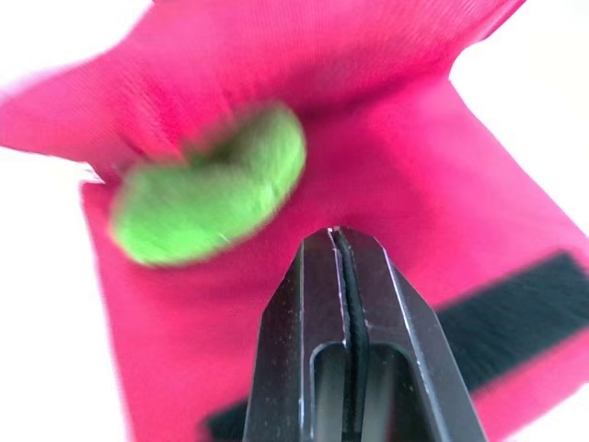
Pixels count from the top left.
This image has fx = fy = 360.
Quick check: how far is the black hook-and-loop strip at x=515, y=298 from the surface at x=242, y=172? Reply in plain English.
The straight-line distance between the black hook-and-loop strip at x=515, y=298 and the surface at x=242, y=172 is 8.3 cm.
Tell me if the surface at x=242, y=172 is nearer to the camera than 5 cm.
no
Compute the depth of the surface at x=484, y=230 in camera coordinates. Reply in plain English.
From where the picture was taken, the surface at x=484, y=230 is about 10.7 cm away.
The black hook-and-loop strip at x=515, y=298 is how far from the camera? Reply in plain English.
Looking through the camera, the black hook-and-loop strip at x=515, y=298 is about 9.6 cm away.
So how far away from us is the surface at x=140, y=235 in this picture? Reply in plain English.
The camera depth at the surface at x=140, y=235 is 10.3 cm.
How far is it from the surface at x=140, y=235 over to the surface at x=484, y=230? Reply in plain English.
A straight line from the surface at x=140, y=235 to the surface at x=484, y=230 would be 10.1 cm long.
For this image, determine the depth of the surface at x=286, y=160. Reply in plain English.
In camera coordinates, the surface at x=286, y=160 has a depth of 10.6 cm.
